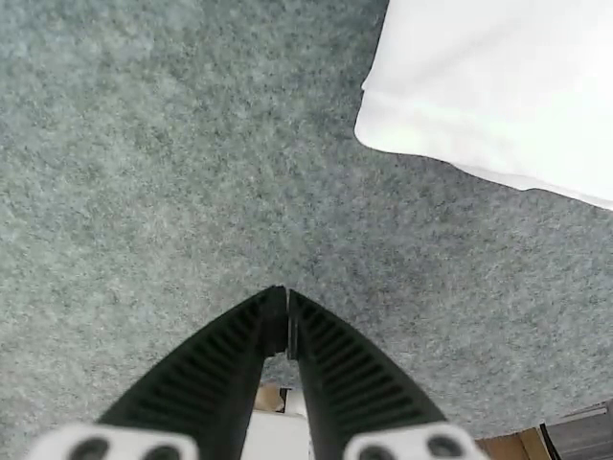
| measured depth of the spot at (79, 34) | 7 in. |
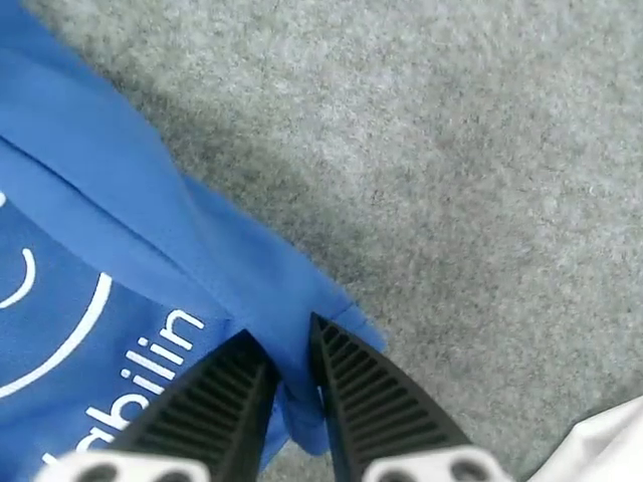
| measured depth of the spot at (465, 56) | 9 in. |
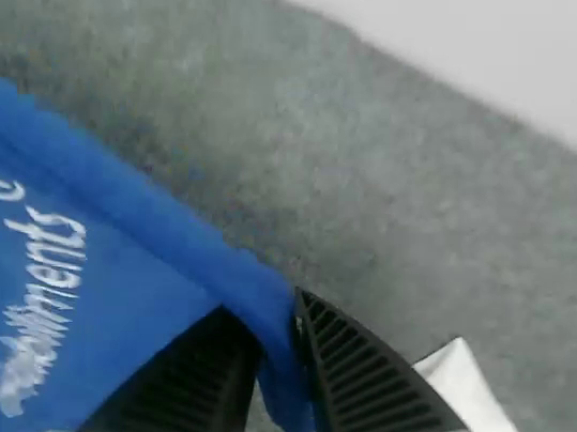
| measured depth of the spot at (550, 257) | 17 in. |
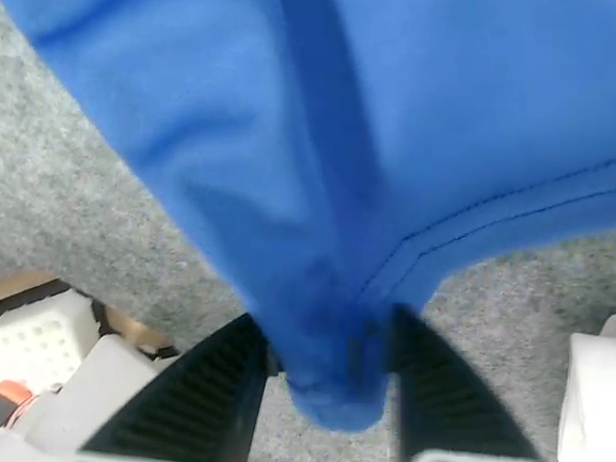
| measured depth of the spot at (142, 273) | 8 in. |
